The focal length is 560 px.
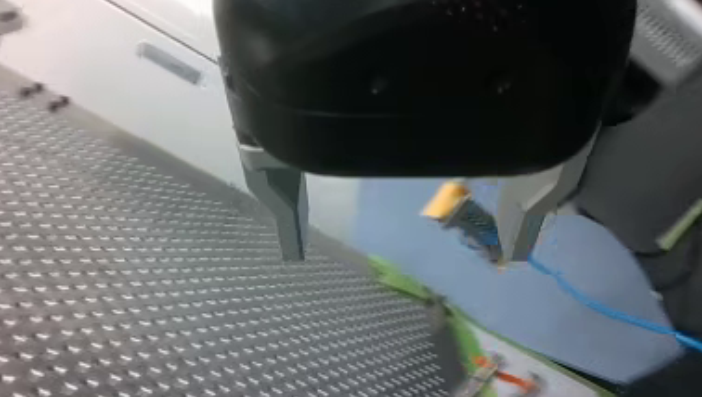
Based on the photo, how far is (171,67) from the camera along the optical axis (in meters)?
1.090

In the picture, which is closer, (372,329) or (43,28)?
(372,329)

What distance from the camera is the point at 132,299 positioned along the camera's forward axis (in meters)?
0.422

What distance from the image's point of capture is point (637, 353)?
36.34 inches

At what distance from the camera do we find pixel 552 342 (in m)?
0.859

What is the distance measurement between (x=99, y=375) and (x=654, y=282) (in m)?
1.113

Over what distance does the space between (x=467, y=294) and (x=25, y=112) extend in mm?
615

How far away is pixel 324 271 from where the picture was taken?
2.102 ft

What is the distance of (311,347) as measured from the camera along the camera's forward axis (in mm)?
498

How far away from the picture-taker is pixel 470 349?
0.681 metres

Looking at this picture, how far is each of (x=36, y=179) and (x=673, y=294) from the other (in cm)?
109.6

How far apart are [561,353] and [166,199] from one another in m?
0.622

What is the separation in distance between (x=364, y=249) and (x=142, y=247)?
0.371m

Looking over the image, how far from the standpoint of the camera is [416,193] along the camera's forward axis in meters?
1.137

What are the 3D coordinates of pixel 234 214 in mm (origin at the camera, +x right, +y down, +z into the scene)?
(-131, 18, 641)

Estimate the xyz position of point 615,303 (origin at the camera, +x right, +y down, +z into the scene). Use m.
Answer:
(0.484, 0.192, 1.020)

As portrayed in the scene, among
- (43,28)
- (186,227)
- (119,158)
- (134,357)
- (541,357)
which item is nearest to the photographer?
(134,357)

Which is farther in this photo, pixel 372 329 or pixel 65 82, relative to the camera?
pixel 65 82

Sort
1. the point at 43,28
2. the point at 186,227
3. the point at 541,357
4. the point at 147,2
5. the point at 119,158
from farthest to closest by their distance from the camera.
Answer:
1. the point at 147,2
2. the point at 43,28
3. the point at 541,357
4. the point at 119,158
5. the point at 186,227

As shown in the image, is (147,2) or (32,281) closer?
(32,281)

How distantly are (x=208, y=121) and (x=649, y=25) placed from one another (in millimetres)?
971

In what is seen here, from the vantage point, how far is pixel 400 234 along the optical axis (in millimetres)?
904

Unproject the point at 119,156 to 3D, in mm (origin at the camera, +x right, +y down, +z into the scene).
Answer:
(-244, -44, 606)
